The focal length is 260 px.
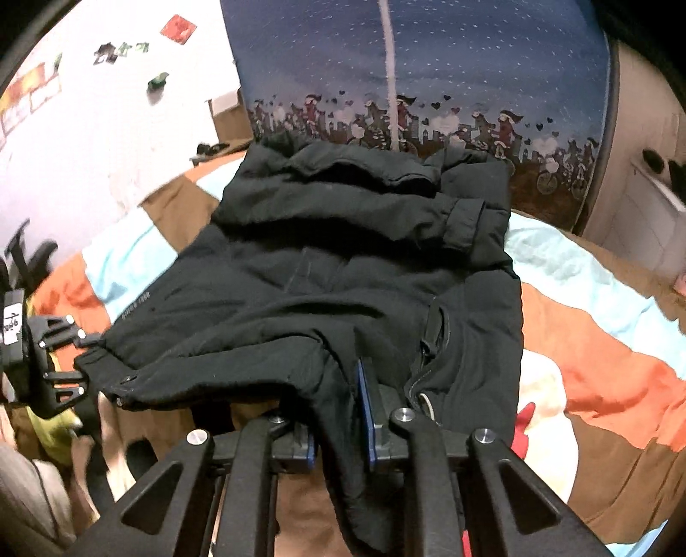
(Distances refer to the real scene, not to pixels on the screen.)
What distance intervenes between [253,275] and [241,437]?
0.299 metres

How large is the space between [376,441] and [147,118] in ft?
8.004

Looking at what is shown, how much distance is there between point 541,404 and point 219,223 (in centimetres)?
54.8

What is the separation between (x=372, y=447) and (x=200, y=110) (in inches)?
98.62

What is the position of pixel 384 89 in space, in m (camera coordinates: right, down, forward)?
(0.154, -0.712, 0.684)

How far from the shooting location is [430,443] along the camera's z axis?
0.204 feet

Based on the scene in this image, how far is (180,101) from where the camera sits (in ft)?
4.667

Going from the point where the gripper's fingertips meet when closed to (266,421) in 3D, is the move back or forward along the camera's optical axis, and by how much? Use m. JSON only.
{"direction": "back", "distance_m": 0.054}

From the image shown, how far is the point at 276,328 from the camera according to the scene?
120 mm

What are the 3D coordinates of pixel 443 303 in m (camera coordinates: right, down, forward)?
(0.119, 0.006, 0.284)

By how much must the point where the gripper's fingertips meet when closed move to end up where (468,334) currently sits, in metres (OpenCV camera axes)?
(0.134, 0.002, 0.121)

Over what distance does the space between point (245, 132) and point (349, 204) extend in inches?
53.37

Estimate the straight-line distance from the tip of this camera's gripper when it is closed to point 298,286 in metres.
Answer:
0.203

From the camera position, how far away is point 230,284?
12.87 inches

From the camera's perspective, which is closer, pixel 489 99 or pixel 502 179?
pixel 502 179

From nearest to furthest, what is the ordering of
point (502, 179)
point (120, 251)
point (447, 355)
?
1. point (447, 355)
2. point (502, 179)
3. point (120, 251)

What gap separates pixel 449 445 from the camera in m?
0.066

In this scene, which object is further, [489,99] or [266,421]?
[489,99]

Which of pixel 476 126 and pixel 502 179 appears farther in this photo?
pixel 476 126

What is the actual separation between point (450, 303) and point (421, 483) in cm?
26.2

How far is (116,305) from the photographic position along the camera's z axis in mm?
402

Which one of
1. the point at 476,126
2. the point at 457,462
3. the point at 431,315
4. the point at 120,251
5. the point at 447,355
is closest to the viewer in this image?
the point at 457,462

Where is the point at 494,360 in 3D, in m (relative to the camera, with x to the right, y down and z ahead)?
(0.152, 0.061, 0.220)

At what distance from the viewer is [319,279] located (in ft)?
1.069

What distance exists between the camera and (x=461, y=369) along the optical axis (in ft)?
0.725

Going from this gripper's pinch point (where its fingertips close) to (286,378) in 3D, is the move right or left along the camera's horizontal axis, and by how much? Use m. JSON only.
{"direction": "left", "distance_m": 0.018}

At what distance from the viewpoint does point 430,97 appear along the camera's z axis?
2.099 feet
